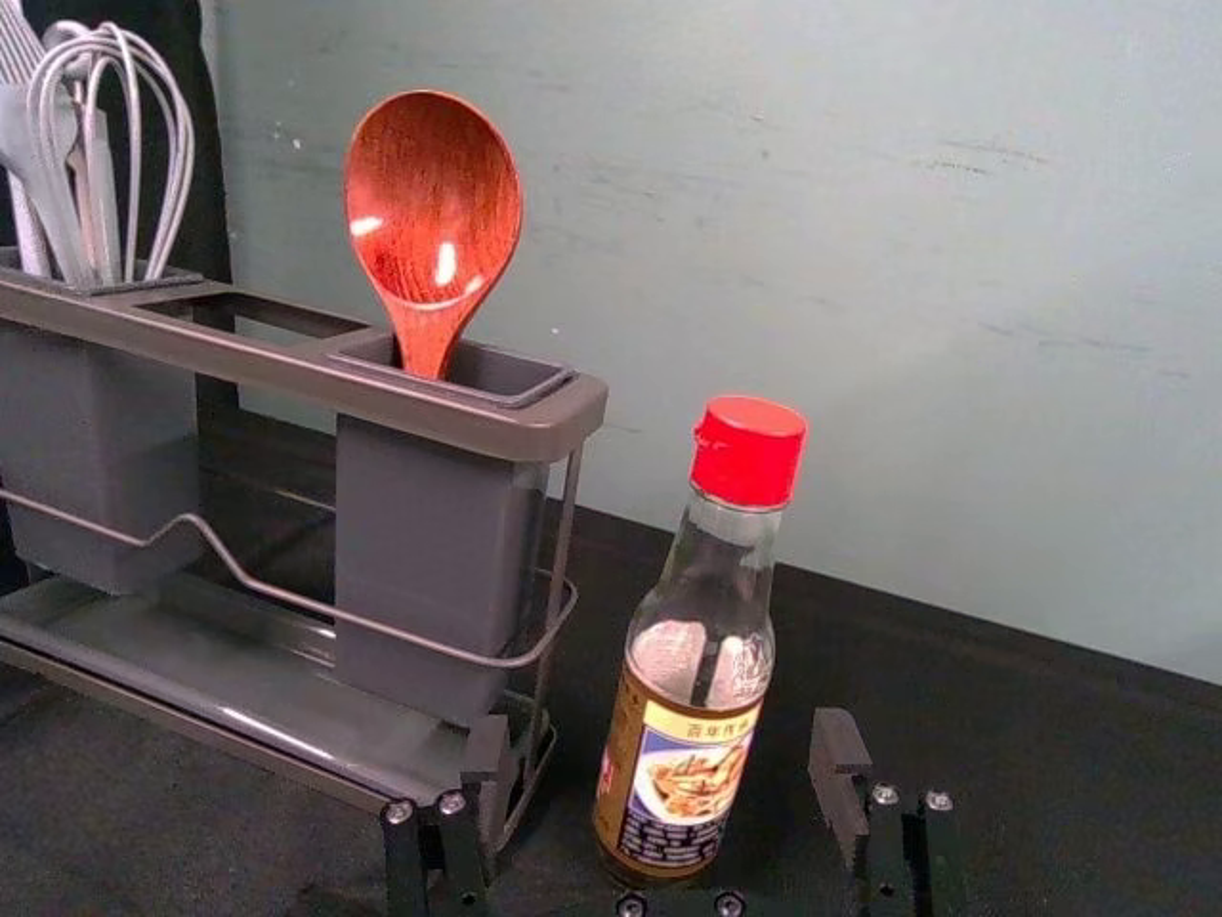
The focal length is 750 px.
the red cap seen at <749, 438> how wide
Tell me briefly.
The red cap seen at <749, 438> is roughly 0.028 m across.
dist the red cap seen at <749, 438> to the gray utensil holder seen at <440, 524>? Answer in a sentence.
The distance of the red cap seen at <749, 438> from the gray utensil holder seen at <440, 524> is about 0.097 m.
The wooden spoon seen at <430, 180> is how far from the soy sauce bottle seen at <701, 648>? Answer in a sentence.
The soy sauce bottle seen at <701, 648> and the wooden spoon seen at <430, 180> sit about 0.172 m from each other.
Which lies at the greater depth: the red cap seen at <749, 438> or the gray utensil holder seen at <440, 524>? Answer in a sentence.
Comparing the red cap seen at <749, 438> with the gray utensil holder seen at <440, 524>, the object at greater depth is the gray utensil holder.
